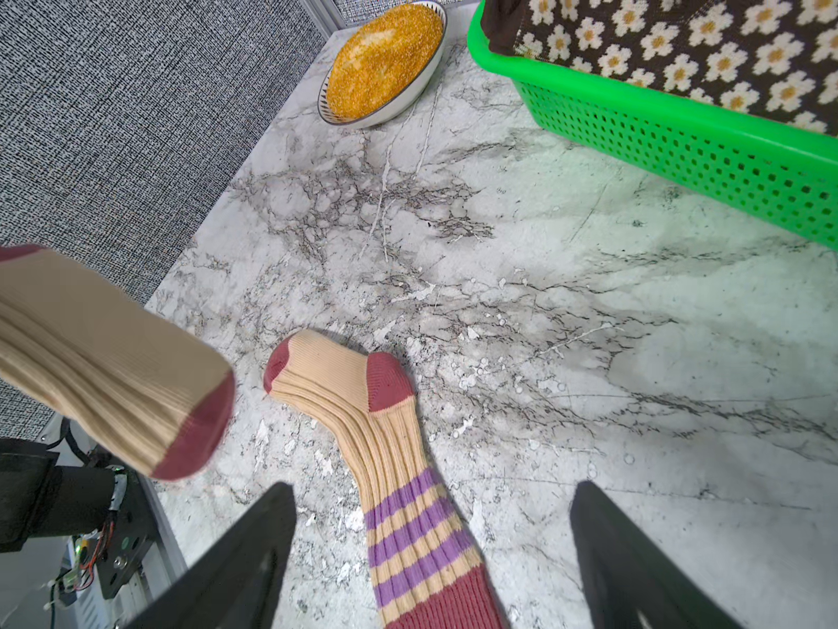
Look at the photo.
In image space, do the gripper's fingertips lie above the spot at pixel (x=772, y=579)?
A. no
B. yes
B
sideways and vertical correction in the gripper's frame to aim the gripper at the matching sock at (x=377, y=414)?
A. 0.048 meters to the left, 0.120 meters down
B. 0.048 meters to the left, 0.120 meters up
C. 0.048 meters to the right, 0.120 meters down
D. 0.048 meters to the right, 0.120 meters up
A
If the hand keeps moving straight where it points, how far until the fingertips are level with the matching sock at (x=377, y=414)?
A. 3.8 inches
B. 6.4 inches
B
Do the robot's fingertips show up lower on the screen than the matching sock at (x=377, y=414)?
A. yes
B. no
A
